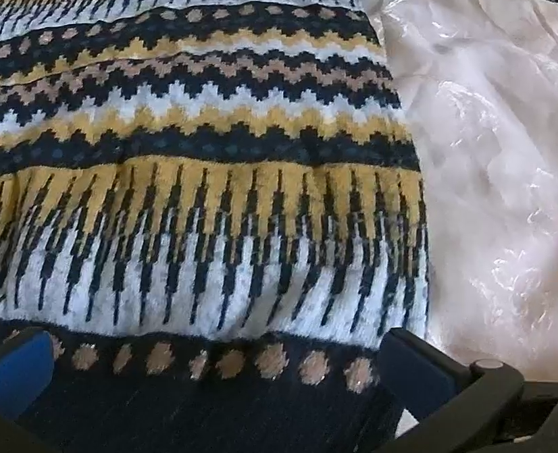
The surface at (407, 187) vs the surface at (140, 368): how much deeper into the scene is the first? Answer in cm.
4.8
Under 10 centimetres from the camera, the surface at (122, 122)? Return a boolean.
False
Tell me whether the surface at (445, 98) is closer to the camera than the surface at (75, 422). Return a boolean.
False
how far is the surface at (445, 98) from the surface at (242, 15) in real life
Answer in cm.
13.6
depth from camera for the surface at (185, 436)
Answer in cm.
17.1
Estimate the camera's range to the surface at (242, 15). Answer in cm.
29.6
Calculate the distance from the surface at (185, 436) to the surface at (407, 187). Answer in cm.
14.8
